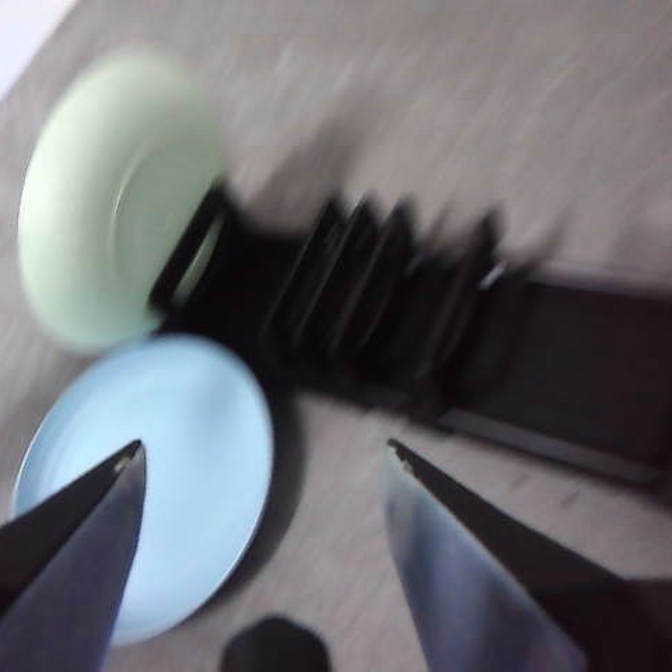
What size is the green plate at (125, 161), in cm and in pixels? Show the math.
Actual span ≈ 17.8 cm
Edge pixels: (55, 337), (169, 60)
Span in pixels = √((169 − 55)² + (337 − 60)²) = 300 px
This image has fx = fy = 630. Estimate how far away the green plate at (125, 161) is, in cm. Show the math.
Depth = focal length × actual span / span in pixels = 630 × 17.8 / 300 = 37.4 cm
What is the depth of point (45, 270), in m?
0.340
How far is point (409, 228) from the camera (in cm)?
38.2
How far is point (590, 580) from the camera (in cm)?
7.7
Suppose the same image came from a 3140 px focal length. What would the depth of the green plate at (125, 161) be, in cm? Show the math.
Depth = focal length × actual span / span in pixels = 3140 × 17.8 / 300 = 186.3 cm
